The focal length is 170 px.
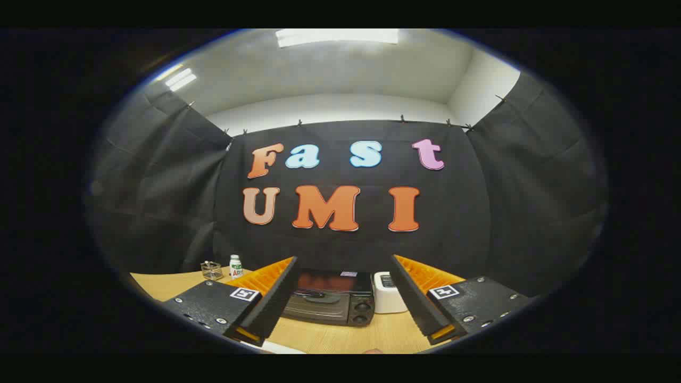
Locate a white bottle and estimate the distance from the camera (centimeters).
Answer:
[235, 266], 59.3 centimeters

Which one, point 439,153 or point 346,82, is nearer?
point 439,153

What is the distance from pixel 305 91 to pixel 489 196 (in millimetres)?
2445

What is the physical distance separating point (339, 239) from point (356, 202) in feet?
0.780

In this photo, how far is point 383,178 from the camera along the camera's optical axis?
935 millimetres

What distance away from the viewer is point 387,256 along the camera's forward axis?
84.2cm

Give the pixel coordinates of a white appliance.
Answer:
(387, 292)

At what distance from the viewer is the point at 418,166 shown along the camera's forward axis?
0.926 metres

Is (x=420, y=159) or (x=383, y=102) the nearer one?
(x=420, y=159)

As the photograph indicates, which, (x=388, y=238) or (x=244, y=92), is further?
(x=244, y=92)

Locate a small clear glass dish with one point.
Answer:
[212, 270]

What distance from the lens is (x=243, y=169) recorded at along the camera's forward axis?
1.095 m

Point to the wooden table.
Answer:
(340, 335)

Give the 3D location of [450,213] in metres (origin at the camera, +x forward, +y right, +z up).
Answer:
(0.830, 0.575, -0.094)

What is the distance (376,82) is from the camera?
173.3 cm

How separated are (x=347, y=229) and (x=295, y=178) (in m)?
0.456

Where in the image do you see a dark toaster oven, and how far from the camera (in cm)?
(330, 299), 36.4 cm

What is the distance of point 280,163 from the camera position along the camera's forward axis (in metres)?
1.051

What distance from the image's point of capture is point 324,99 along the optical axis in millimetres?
1915

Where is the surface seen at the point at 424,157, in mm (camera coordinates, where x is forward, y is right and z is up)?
(935, 468, 282)

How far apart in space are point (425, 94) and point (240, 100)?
2710mm

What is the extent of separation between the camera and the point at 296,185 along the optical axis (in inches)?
39.23
